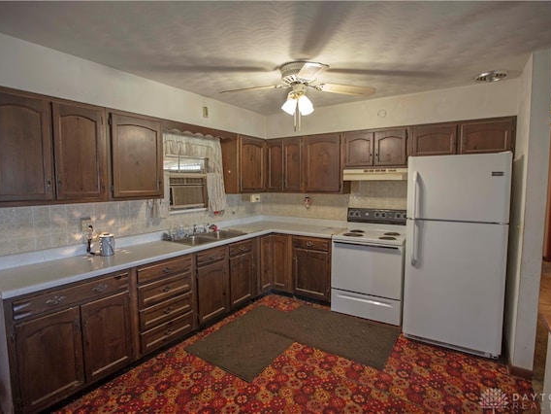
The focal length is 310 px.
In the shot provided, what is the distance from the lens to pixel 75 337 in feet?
7.01

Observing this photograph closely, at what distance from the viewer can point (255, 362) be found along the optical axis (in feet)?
8.58

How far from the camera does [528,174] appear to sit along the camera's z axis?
7.55 ft

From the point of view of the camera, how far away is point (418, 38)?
6.76ft

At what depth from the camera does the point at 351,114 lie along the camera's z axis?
12.4ft

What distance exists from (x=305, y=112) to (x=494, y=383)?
2.58m

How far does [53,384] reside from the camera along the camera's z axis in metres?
2.05

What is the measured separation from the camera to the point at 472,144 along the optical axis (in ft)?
10.2

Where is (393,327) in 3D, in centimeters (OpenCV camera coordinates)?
(124, 126, 322)

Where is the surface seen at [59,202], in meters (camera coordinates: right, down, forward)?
(-1.62, -0.03, 2.31)

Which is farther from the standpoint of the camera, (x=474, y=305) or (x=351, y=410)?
(x=474, y=305)

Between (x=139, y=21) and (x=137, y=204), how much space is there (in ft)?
5.76

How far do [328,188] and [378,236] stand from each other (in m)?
0.89

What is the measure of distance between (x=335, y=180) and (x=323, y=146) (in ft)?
1.54

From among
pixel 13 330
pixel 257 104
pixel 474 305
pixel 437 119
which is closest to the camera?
pixel 13 330

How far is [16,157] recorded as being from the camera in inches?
81.9

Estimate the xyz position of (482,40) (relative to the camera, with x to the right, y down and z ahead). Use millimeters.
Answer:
(1408, -1130, 2083)

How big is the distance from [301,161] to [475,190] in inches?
82.5

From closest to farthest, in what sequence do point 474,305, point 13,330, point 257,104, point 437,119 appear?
point 13,330, point 474,305, point 437,119, point 257,104

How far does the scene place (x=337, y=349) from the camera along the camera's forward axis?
111 inches

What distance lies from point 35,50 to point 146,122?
902 mm

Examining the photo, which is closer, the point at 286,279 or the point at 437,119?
the point at 437,119

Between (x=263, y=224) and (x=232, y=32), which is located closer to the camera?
(x=232, y=32)
